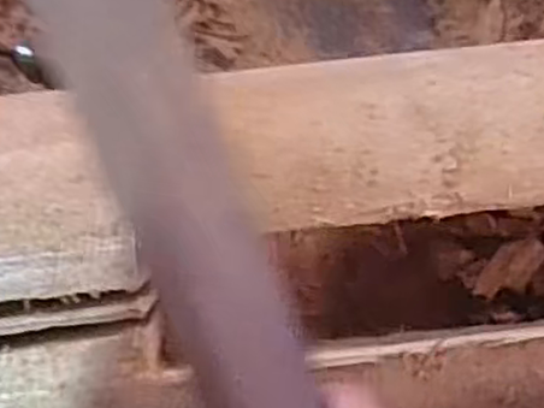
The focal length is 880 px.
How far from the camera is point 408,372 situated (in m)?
0.437

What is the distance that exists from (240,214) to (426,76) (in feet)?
0.529

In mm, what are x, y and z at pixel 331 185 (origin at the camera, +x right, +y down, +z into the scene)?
(29, -9, 438)

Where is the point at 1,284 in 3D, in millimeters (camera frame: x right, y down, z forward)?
(-132, 39, 430)

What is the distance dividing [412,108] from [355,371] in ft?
0.450

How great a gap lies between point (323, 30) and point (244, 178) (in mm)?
405

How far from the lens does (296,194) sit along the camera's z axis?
43.8 centimetres

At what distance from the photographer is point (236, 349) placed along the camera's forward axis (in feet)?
1.194

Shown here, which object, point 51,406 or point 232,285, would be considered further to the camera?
point 51,406

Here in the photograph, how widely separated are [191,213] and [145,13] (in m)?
0.087

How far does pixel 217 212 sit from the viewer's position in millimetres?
374

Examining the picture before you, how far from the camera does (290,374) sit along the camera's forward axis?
1.219 ft

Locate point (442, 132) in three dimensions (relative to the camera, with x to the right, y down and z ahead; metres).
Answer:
(0.086, -0.036, 0.447)

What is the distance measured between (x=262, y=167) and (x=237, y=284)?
0.284 feet

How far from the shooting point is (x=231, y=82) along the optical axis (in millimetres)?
481

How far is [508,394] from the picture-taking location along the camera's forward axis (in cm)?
44.7

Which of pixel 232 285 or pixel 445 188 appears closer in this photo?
pixel 232 285

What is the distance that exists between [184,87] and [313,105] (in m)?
0.108

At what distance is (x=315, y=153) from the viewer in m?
0.445

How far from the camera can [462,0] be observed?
80.4 centimetres
